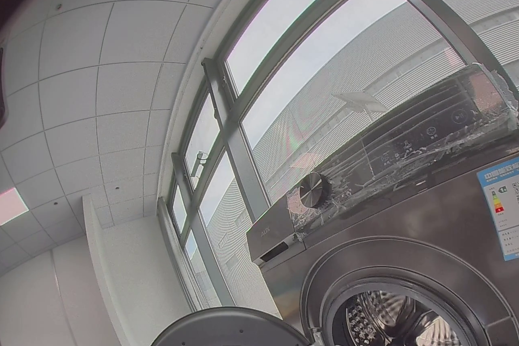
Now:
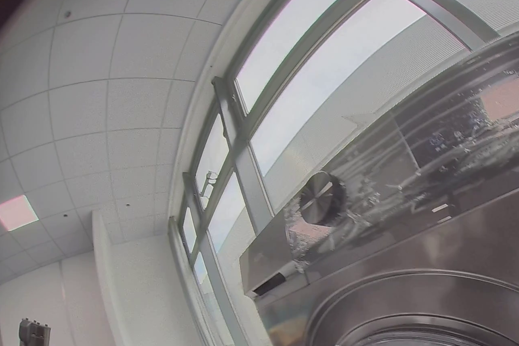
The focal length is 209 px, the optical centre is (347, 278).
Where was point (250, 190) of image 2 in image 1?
[241, 167]
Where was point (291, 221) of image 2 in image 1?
[293, 206]
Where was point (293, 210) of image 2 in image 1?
[295, 198]
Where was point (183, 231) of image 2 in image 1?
[173, 212]
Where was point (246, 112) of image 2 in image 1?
[237, 94]
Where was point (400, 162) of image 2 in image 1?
[364, 170]
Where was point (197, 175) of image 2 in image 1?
[187, 155]
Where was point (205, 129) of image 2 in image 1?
[195, 109]
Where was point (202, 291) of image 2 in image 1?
[194, 270]
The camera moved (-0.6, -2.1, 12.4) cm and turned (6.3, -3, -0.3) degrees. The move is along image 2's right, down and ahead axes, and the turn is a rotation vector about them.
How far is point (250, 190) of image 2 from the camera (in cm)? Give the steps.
Match in image 1: (241, 167)
Lens distortion: too large to triangulate
Depth ~ 133.4 cm
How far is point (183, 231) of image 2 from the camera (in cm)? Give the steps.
Match in image 1: (173, 212)
Lens distortion: too large to triangulate
Depth ~ 312.1 cm
